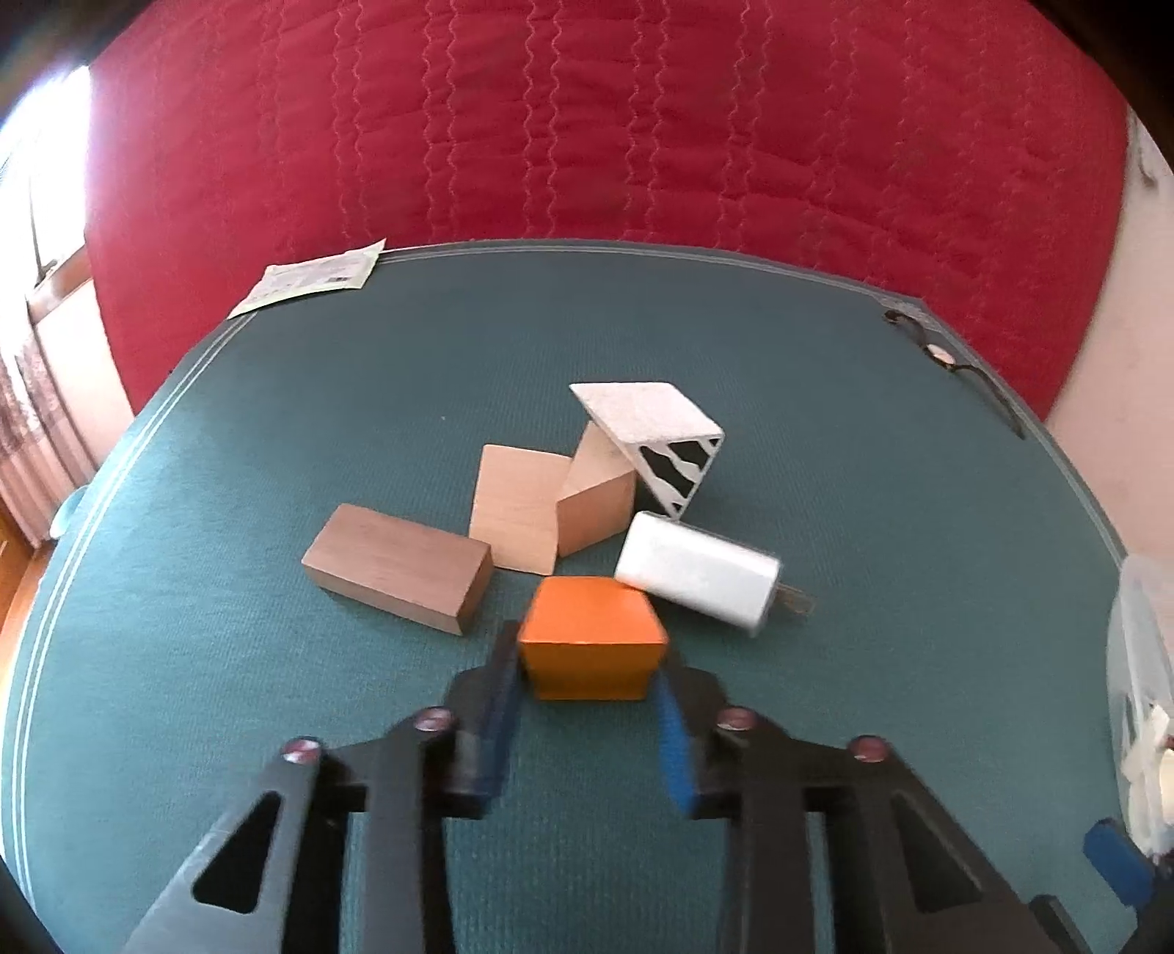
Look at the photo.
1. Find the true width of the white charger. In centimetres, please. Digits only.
2.1
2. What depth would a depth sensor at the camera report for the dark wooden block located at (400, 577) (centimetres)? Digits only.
12.6
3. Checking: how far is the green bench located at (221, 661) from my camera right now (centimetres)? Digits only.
11.3
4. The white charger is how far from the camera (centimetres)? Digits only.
11.8
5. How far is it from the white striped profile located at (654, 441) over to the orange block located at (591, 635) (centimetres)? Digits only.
5.5
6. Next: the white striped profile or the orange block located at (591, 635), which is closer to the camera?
orange block
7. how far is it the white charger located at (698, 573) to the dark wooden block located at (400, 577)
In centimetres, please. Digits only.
8.5
